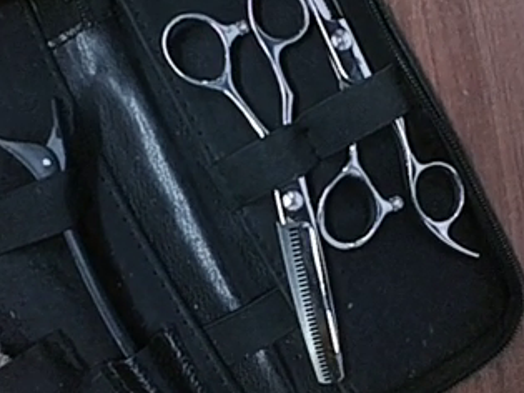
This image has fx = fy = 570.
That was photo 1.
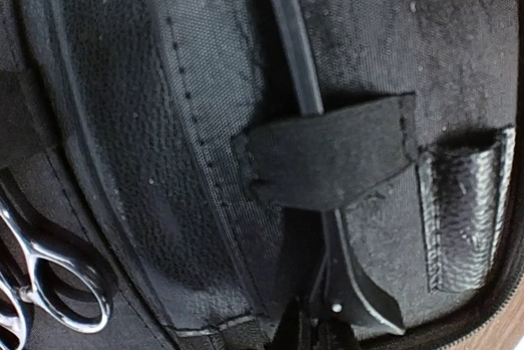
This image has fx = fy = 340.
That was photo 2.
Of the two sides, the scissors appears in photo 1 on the right.
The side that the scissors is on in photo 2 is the left.
